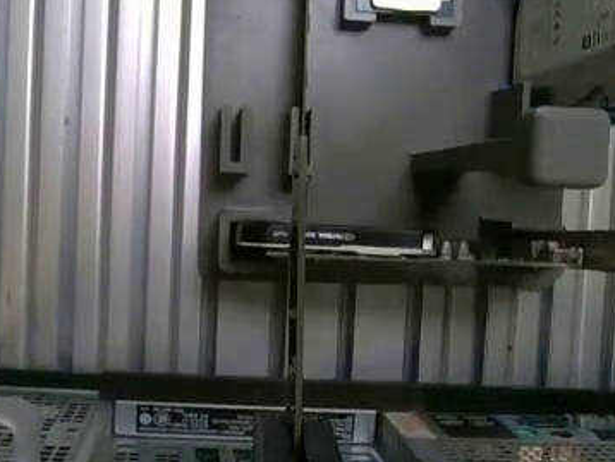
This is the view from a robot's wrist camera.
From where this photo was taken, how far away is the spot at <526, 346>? ~16.3 inches
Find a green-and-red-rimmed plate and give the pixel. I can't answer that: there isn't a green-and-red-rimmed plate in the photo.
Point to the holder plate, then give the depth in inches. <409, 110>, 15.2 inches
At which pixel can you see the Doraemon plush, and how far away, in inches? I can't answer that: there isn't a Doraemon plush in the photo.
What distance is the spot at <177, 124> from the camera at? ~14.5 inches
